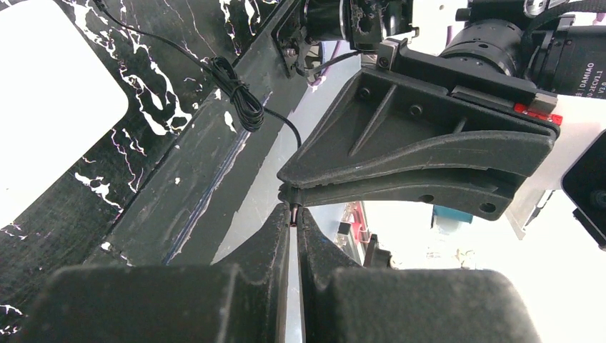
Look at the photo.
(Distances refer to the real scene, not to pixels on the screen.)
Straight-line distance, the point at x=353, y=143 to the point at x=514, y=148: 72 millimeters.
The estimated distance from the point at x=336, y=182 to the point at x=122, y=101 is 146 millimeters.
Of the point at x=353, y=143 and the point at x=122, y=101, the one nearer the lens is the point at x=353, y=143.
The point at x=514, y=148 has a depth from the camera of 138 millimeters.
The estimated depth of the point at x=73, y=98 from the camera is 168 millimeters.
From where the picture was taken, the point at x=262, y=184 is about 404 millimeters away.
